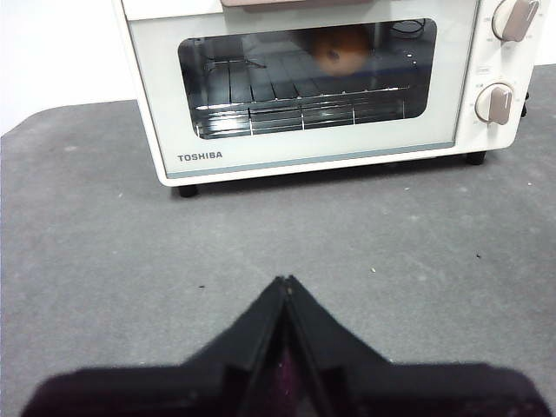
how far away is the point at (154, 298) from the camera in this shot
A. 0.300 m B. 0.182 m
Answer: A
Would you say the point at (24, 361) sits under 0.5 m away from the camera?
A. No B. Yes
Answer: B
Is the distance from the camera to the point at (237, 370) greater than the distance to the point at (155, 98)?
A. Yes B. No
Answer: B
